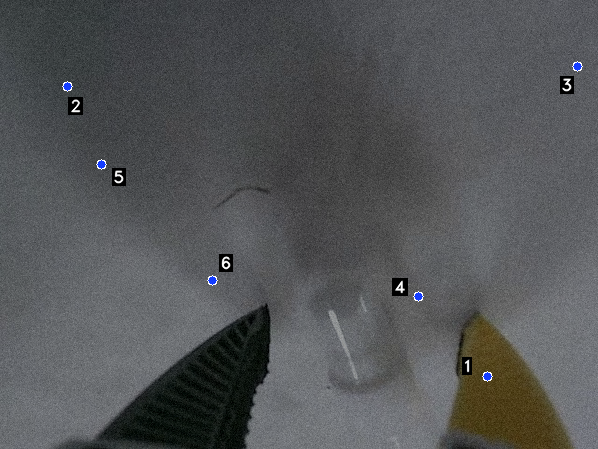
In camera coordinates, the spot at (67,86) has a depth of 3.9 in.
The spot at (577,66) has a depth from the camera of 3.5 in.
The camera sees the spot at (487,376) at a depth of 3.7 in.
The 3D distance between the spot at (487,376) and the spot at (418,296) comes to 1.2 in.
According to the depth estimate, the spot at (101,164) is 4.2 in from the camera.
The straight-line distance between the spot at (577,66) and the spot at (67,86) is 4.4 in.
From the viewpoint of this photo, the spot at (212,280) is 4.8 in away.
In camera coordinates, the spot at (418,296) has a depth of 4.8 in.
